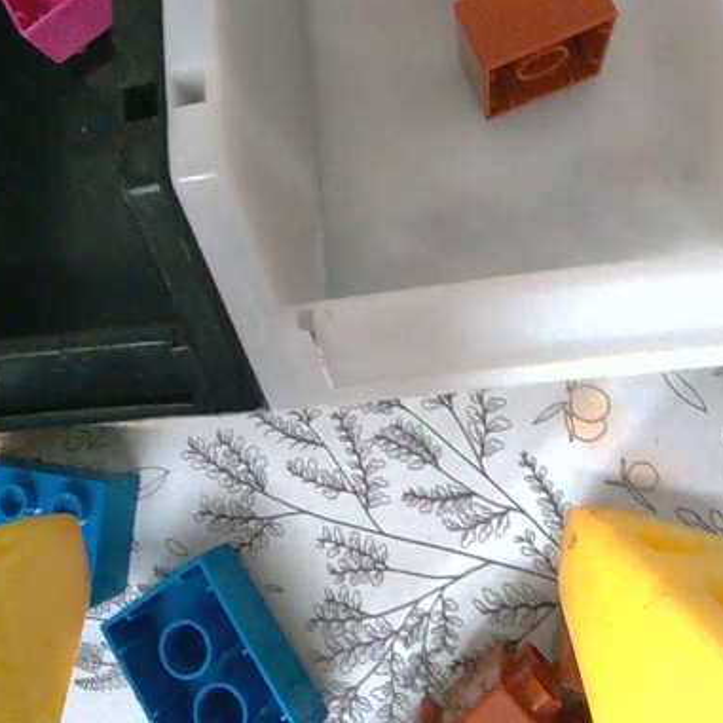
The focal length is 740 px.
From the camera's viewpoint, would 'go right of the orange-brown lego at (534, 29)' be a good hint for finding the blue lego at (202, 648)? no
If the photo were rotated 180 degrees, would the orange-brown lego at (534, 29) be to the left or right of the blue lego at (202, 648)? left
